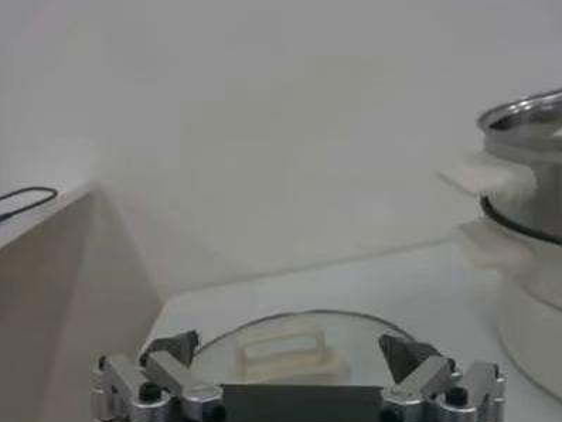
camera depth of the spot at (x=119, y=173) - 0.707 m.
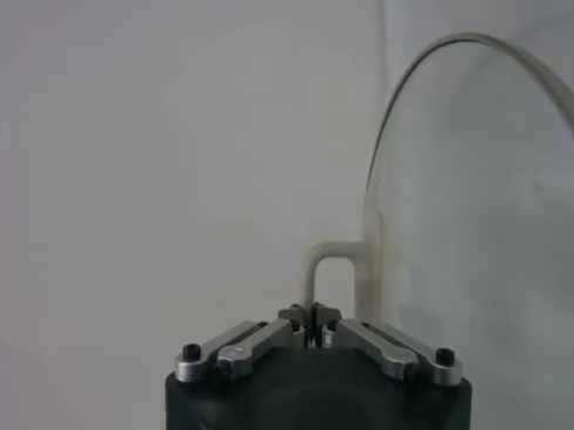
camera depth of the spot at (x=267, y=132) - 0.488 m.
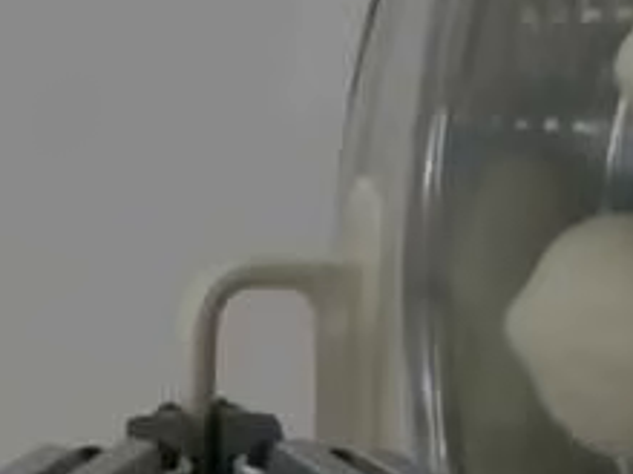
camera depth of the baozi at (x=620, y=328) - 0.289 m.
